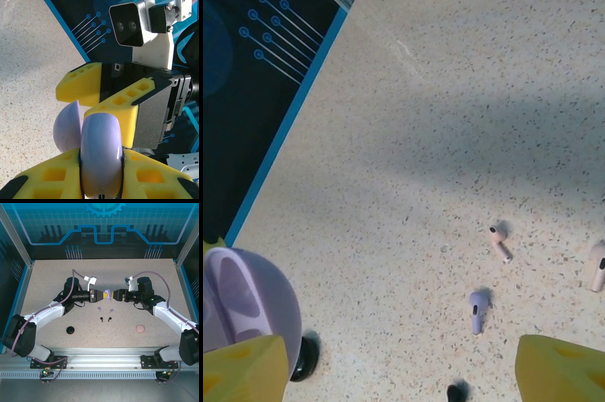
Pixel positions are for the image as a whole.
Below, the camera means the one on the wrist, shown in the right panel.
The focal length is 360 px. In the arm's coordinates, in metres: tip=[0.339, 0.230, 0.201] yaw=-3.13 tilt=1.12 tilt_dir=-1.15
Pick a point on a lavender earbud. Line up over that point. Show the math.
Lavender earbud: at (477, 310)
Where the gripper would land: (592, 390)
Offset right in the image ≈ -0.064 m
Offset up in the image ≈ 0.060 m
Image right, in the arm's axes = (cos(yaw), sin(yaw)) = (cos(-3.13), sin(-3.13)) = (-1.000, -0.012)
Image up, in the arm's axes = (-sin(yaw), cos(yaw)) = (0.012, -1.000)
Move = offset right × image right + offset up × image up = -0.064 × (-1.000, -0.012) + 0.060 × (0.012, -1.000) = (0.065, -0.059) m
Target = tip + move = (0.339, 0.230) + (0.065, -0.059) = (0.404, 0.171) m
Length of the move = √(0.065² + (-0.059)²) = 0.088 m
Lined up to begin with (within 0.02 m)? 0.088 ≥ 0.02, so no
